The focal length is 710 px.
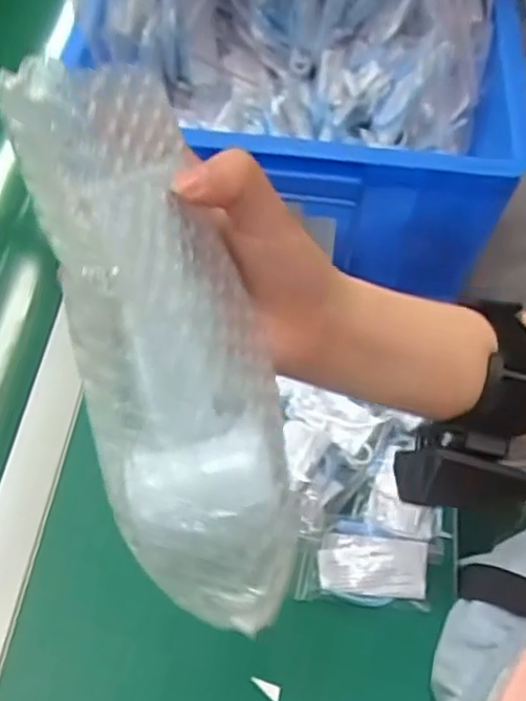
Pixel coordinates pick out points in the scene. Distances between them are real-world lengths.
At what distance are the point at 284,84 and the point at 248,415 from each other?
0.447m

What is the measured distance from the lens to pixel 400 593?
0.484 metres

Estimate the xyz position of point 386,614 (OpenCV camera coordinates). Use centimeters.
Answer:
(8.5, 18.2, 48.3)

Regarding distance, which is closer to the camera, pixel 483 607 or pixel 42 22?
pixel 483 607

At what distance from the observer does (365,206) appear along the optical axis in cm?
58.2

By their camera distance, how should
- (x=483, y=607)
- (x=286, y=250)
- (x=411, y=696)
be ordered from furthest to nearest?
(x=411, y=696)
(x=483, y=607)
(x=286, y=250)

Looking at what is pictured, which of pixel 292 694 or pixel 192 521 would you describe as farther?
pixel 292 694

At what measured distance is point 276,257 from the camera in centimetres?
27.9

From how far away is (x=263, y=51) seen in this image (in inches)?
24.82

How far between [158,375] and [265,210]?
0.082m

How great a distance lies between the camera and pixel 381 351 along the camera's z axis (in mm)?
319

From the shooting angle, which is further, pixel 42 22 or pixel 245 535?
pixel 42 22

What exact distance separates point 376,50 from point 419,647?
1.564ft

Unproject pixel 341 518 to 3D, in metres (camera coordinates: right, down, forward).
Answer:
(0.056, 0.120, 0.503)

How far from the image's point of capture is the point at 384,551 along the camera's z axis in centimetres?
48.9

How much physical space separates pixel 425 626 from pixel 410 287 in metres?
0.306

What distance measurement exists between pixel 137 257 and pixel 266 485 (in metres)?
0.098

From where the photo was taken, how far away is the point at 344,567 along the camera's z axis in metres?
0.484

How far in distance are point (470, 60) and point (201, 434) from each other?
0.452 m

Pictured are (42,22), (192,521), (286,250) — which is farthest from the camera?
(42,22)

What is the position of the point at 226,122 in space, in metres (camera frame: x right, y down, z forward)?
(-0.030, -0.189, 0.600)

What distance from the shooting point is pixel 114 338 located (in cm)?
21.6

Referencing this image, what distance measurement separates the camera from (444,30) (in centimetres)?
56.8
